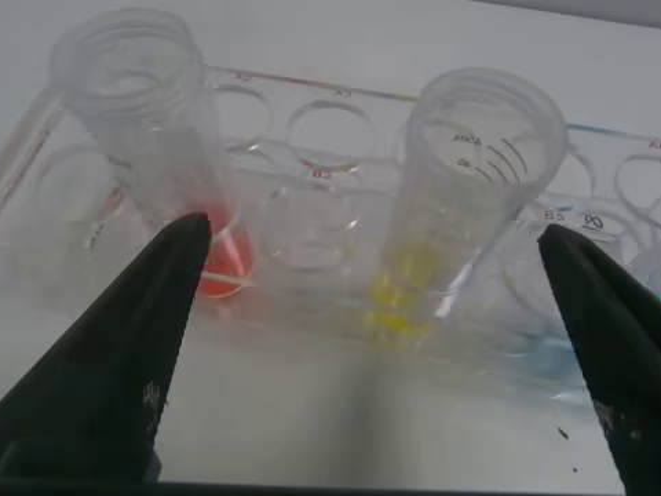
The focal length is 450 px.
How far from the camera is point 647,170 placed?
0.233m

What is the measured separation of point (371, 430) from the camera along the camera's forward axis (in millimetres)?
171

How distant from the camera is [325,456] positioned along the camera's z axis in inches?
6.55

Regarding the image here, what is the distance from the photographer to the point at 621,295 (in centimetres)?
9.0

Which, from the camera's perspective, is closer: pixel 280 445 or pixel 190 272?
pixel 190 272

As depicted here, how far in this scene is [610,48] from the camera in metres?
0.276

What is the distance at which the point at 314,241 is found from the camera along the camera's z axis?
0.203 meters

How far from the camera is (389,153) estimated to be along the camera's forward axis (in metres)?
0.233

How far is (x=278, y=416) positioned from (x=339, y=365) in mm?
31

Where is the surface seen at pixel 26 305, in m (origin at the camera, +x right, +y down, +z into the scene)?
(-0.131, 0.025, 0.192)

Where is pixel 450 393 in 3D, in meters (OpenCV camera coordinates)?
(0.048, 0.058, 0.178)

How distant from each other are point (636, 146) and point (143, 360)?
0.266 metres

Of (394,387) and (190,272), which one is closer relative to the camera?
(190,272)

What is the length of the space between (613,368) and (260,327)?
0.132 m

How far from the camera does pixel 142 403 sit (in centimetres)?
8.2

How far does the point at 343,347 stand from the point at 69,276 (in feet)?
0.411
